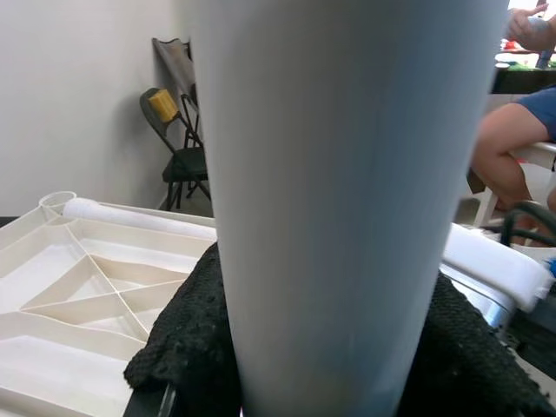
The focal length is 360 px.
Need depth of the surface at (327, 220) from the camera. Tell me briefly.
Answer: 0.063 m, roughly.
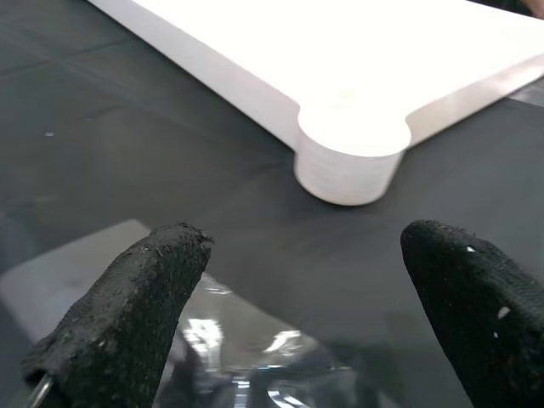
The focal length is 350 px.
Need depth of the surface at (126, 172) from the camera. Tell me briefly.
Answer: 0.213 m, roughly.
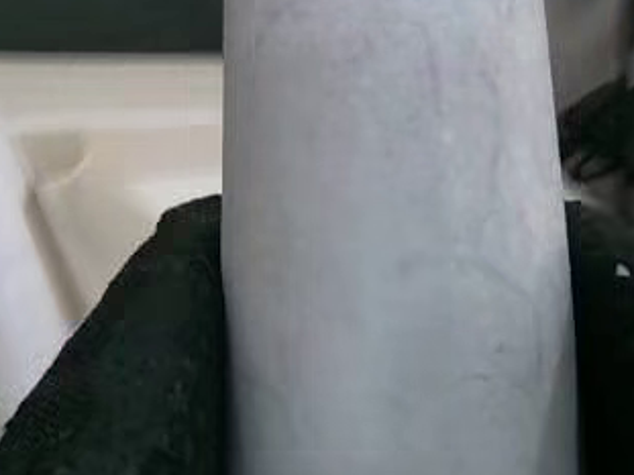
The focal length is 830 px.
Need depth of the surface at (294, 382) from the camera. Tell me briefly.
Answer: 0.074 m, roughly.
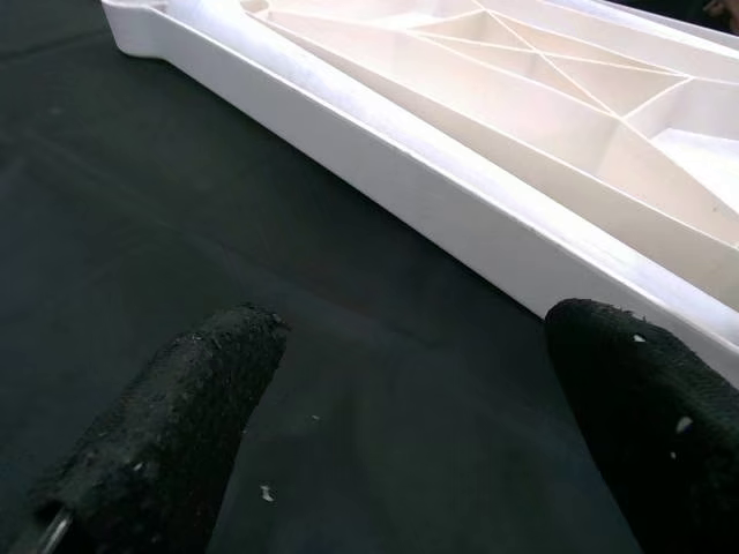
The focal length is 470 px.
Need depth of the surface at (594, 283) from the camera. Tell me briefly.
Answer: 0.156 m, roughly.
